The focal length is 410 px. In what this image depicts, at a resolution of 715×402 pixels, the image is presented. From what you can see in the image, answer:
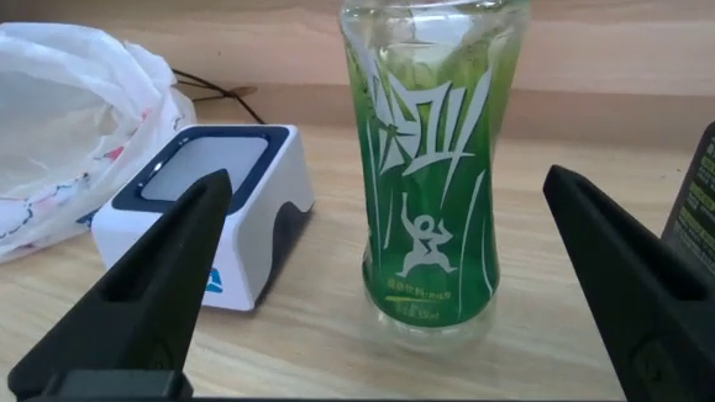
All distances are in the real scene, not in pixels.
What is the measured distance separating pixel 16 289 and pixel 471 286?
1.063 ft

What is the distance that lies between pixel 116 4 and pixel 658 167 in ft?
2.438

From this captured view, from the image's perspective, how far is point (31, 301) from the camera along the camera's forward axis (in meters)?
0.279

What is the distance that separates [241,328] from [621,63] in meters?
0.452

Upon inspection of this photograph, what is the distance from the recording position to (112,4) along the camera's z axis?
0.613m

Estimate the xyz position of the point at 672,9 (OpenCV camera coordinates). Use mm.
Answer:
(302, -185, 374)

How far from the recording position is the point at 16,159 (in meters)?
0.444

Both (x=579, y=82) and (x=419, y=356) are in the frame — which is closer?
(x=419, y=356)

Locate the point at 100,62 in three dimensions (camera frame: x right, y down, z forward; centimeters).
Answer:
(-29.1, -15.7, 44.3)

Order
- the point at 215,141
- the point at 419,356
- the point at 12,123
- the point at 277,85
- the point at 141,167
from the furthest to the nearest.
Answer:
the point at 277,85
the point at 12,123
the point at 141,167
the point at 215,141
the point at 419,356

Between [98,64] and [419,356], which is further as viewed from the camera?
[98,64]

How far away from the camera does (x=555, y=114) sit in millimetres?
414

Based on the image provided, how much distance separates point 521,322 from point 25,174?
51.3 cm

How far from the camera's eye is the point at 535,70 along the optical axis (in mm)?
449

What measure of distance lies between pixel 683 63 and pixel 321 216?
39.9 cm

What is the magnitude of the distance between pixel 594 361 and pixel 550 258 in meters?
0.074

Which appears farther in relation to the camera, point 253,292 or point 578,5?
point 578,5

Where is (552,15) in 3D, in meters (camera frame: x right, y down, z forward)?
(0.204, -0.195, 0.410)

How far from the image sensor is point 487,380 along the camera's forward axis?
8.06 inches

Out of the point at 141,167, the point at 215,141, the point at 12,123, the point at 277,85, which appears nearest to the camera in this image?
the point at 215,141

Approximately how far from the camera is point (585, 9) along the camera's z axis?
39.7 cm

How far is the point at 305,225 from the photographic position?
1.021 feet

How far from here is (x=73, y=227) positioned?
306 millimetres
